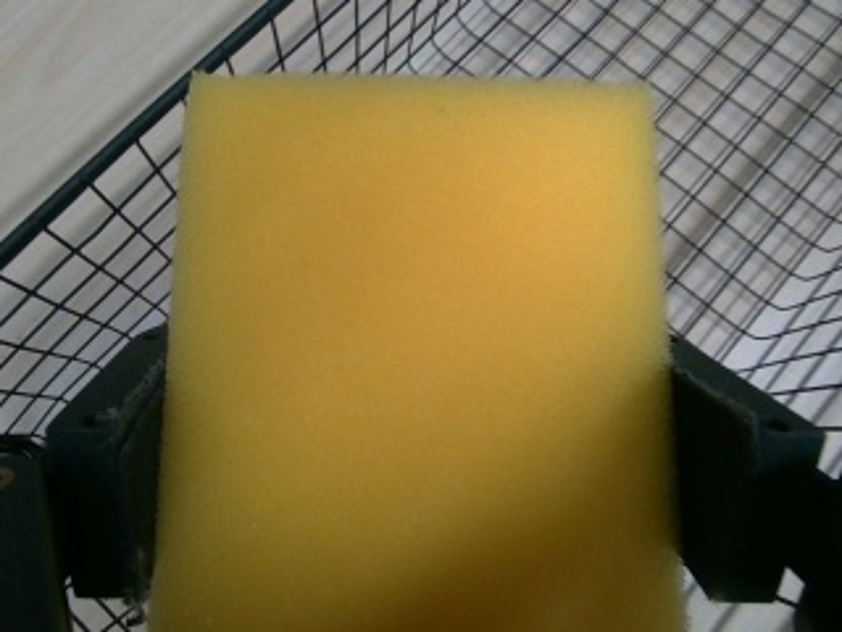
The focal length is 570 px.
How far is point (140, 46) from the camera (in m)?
0.203
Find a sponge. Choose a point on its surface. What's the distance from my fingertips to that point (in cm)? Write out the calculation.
Where the fingertips would meet: pixel (401, 349), depth ≈ 11.2 cm
Sponge: pixel (411, 356), depth ≈ 7.3 cm
Ahead = object depth - fingertip depth = 7.3 - 11.2 = -3.9 cm
Right of the fingertips ≈ -0.2 cm
Down from the fingertips ≈ -0.1 cm
Distance = √(ahead² + right² + down²) = √((-3.9)² + (-0.2)² + (-0.1)²) = 3.9 cm
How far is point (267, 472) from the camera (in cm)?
7.1
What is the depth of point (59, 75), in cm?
20.1
